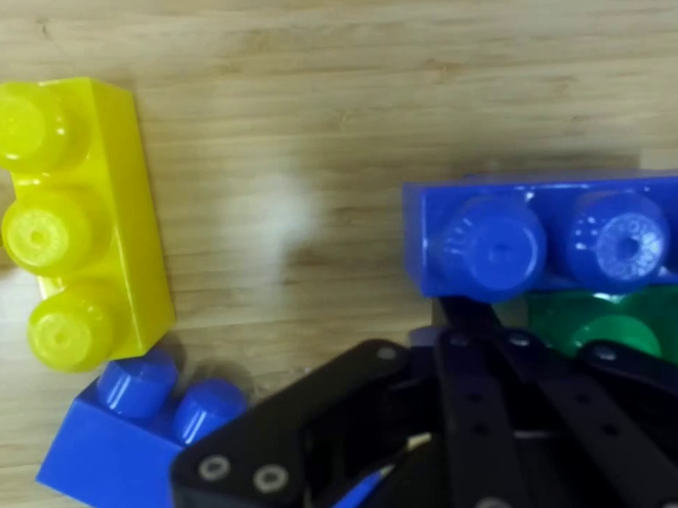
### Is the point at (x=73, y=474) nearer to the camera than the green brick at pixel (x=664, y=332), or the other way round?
The green brick at pixel (x=664, y=332) is closest.

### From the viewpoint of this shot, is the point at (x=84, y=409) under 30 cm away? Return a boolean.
true

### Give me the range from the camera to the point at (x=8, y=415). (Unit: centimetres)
Its depth is about 23.0 cm.

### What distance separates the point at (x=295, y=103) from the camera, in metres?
0.206 m from the camera.

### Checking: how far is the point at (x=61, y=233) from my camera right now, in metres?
I'd say 0.163 m.

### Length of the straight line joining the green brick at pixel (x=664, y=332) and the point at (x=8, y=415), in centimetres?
My estimate is 25.7 cm.

